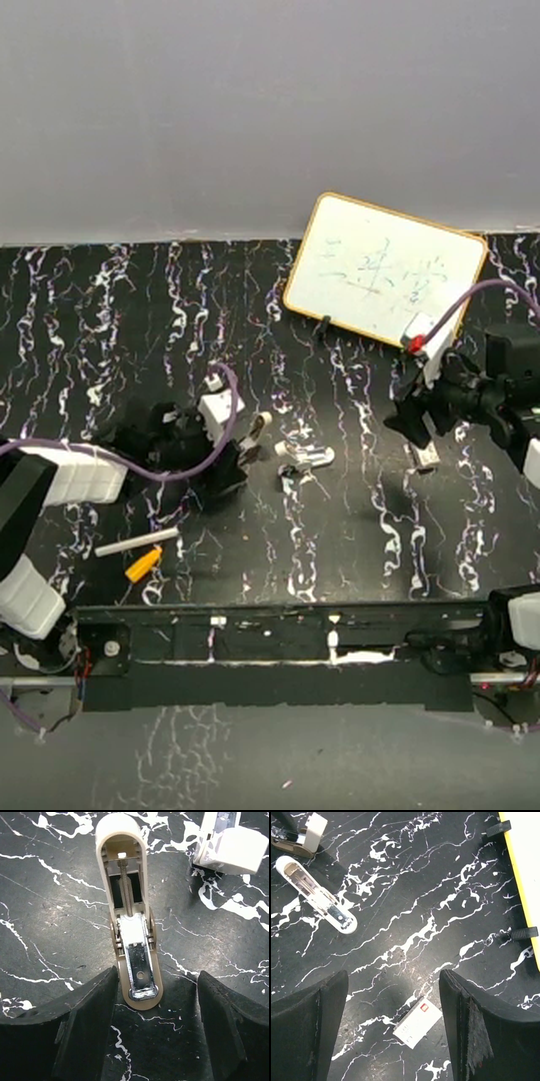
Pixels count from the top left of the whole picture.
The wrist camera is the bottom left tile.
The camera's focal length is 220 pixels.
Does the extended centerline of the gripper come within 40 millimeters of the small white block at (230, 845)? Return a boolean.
False
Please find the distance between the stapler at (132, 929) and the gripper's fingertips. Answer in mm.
About 36 millimeters.
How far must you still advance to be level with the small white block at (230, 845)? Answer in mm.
The small white block at (230, 845): 18 millimeters.
